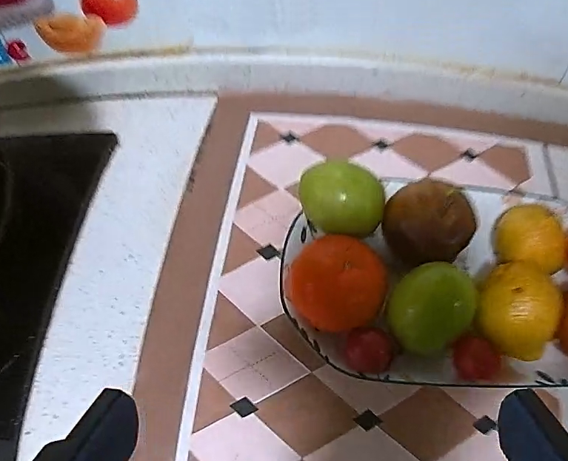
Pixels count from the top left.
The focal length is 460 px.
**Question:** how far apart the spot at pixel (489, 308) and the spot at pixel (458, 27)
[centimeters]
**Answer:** 25.5 cm

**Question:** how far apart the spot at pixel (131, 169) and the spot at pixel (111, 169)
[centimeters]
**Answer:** 2.2 cm

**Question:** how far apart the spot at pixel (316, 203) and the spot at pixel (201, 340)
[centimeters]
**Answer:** 12.7 cm

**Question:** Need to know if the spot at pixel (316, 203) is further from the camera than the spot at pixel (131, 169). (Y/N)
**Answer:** N

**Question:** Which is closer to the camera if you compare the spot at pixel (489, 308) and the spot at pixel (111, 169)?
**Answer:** the spot at pixel (489, 308)

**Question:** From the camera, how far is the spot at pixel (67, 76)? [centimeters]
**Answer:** 44.7 cm

